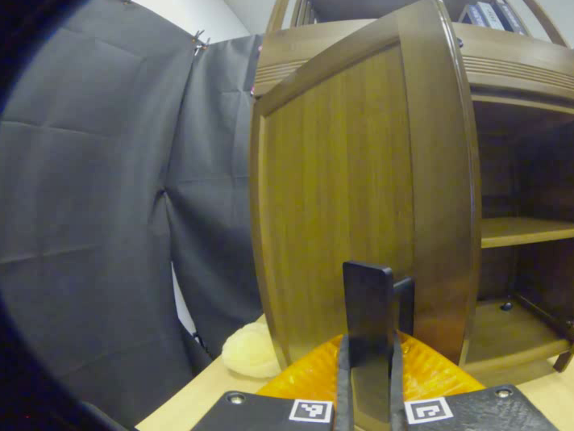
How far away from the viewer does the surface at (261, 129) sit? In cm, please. about 35.0 cm
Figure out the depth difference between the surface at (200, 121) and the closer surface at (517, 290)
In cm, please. about 50.0 cm
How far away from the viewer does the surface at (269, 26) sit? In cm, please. about 37.0 cm
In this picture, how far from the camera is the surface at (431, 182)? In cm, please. about 12.0 cm
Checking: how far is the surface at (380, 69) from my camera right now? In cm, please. about 14.6 cm
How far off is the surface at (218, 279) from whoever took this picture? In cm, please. about 99.7 cm
